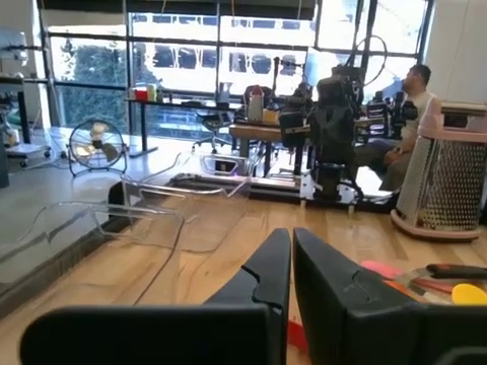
fingers-to-yellow spoon at <468, 294> vertical offset, tool frame: down 0.204 m
lateral correction for the yellow spoon at <468, 294>: right 0.240 m
the yellow spoon at <468, 294> range from camera: 0.397 m
